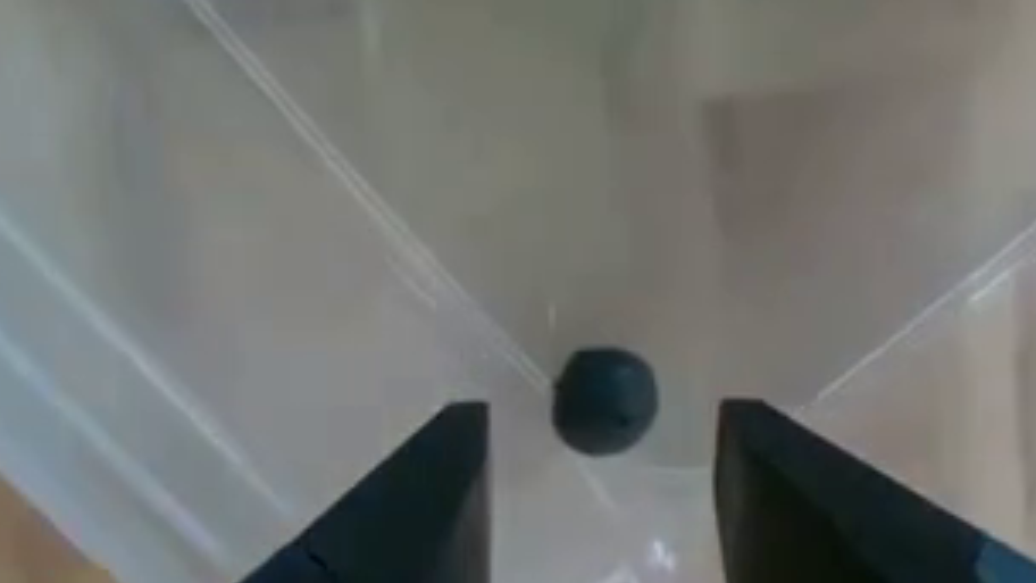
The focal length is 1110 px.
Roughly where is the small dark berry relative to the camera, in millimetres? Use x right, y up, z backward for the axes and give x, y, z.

[15, -20, -163]

